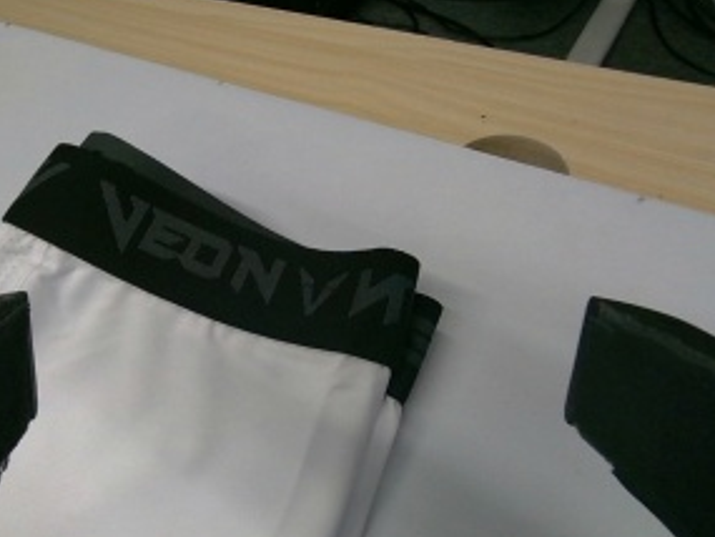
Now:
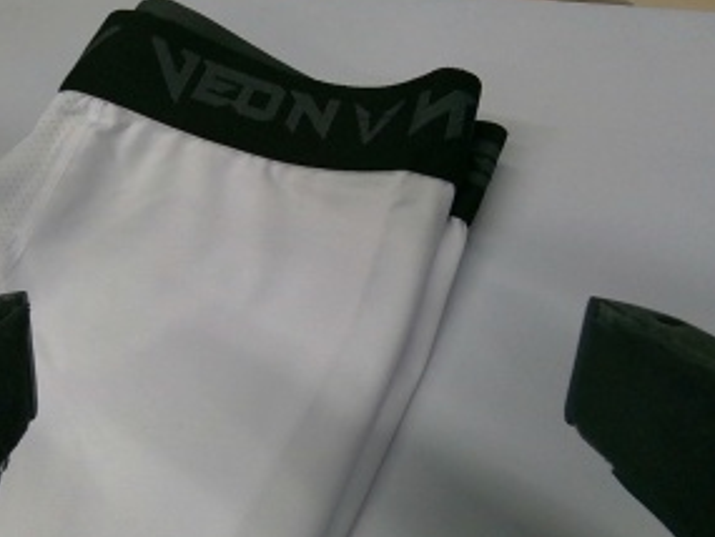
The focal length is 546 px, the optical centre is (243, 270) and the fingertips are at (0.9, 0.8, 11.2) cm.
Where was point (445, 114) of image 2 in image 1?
[384, 298]
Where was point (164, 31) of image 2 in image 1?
[113, 174]
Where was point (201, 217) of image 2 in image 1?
[143, 370]
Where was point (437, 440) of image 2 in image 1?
out of view
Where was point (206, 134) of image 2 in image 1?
[151, 288]
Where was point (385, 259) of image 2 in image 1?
[321, 439]
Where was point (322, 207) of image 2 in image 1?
[263, 377]
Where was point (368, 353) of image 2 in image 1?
out of view
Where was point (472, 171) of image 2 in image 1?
[409, 349]
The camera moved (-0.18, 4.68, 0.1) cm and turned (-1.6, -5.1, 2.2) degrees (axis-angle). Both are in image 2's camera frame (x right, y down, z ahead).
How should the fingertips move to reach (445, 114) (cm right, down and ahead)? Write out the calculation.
Same point in image 1: (384, 298)
Lens distortion: small
With the camera's turn undone = (384, 298) rotated by (1.6, 5.1, -2.2) degrees = (438, 277)
Disparity in y = 277 - 114 = 163 px
Pixels from centre = 277 - 270 = 7 px
Depth = (focal length · move down - pixels from centre · move ahead) / disparity = (546 · 4.68 - 7 · 0.1) / 163 = (2555.28 - 0.7) / 163 = 2554.58 / 163 = 15.7 cm
Right of the camera = (x - centre x) · depth / focal length = (445 - 243) · 15.7 / 546 = 5.8 cm
Down from the camera = (y - centre y) · depth / focal length = (114 - 270) · 15.7 / 546 = -4.5 cm
Offset = (right, down, depth) - fingertips = (5.8, -4.5, 15.7) - (0.9, 0.8, 11.2) = (4.9, -5.3, 4.5) cm
Between the fingers? no
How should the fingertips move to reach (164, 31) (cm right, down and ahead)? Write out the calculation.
Same point in image 1: (113, 174)
Lens distortion: small
With the camera's turn undone = (113, 174) rotated by (1.6, 5.1, -2.2) degrees = (159, 164)
Disparity in y = 164 - 31 = 133 px
Pixels from centre = 164 - 270 = -106 px
Depth = (focal length · move down - pixels from centre · move ahead) / disparity = (546 · 4.68 - (-106) · 0.1) / 133 = (2555.28 - (-10.6)) / 133 = 2565.88 / 133 = 19.3 cm
Right of the camera = (x - centre x) · depth / focal length = (164 - 243) · 19.3 / 546 = -2.8 cm
Down from the camera = (y - centre y) · depth / focal length = (31 - 270) · 19.3 / 546 = -8.4 cm
Offset = (right, down, depth) - fingertips = (-2.8, -8.4, 19.3) - (0.9, 0.8, 11.2) = (-3.7, -9.2, 8.1) cm
Between the fingers? no
